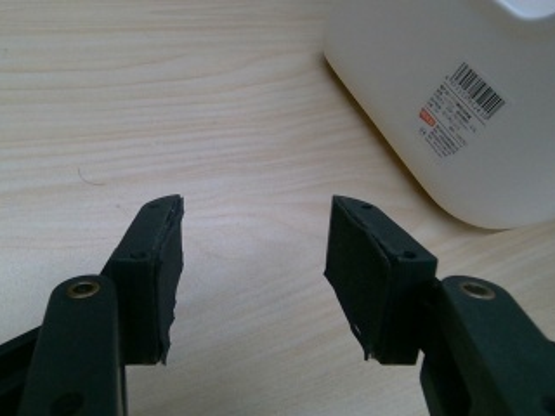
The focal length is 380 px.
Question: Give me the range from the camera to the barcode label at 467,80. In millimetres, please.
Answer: 149 mm

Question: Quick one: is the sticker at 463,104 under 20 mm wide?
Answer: no

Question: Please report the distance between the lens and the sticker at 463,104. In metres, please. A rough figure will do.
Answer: 0.15 m

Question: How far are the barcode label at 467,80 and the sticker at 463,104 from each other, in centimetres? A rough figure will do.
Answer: 1 cm

